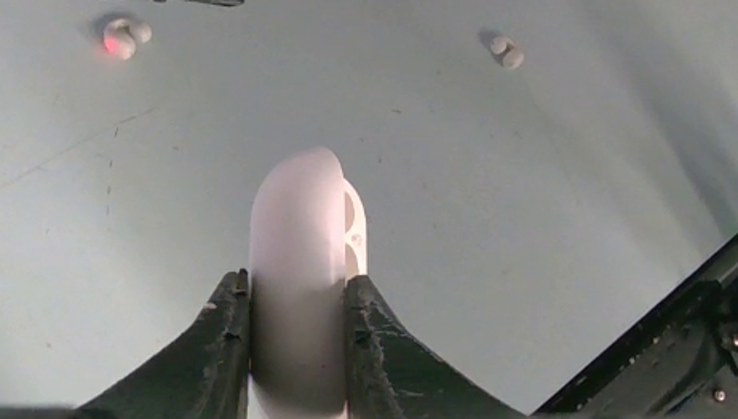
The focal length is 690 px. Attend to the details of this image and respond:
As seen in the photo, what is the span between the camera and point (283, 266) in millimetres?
127

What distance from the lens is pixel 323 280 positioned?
0.416ft

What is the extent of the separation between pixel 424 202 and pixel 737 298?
32.8 centimetres

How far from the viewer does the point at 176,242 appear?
15.71 inches

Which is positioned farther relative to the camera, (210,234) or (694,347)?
(694,347)

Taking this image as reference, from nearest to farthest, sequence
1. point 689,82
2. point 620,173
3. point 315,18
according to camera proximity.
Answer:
point 315,18, point 620,173, point 689,82

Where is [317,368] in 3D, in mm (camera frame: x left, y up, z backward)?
(7, -21, -93)

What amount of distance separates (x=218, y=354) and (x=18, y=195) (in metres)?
0.31

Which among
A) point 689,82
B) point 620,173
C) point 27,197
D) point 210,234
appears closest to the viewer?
point 27,197

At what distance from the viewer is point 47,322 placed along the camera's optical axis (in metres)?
0.36

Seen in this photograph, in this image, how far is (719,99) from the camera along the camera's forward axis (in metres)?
0.67

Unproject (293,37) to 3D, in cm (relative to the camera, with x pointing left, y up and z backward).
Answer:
(5.1, 11.4, -45.3)

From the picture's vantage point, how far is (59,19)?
37.9 cm

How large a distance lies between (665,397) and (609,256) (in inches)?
4.92

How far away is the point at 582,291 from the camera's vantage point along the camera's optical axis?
55.7cm

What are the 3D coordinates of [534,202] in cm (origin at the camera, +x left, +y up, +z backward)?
(-12.6, 0.6, -54.2)

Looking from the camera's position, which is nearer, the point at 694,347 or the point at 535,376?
the point at 535,376

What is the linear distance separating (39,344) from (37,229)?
0.204 ft

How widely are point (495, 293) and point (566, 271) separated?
0.236 ft

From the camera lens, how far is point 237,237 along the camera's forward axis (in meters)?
0.42

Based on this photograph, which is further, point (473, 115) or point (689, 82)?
point (689, 82)

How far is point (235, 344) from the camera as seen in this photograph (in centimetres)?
10.3

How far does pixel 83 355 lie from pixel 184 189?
0.11 metres
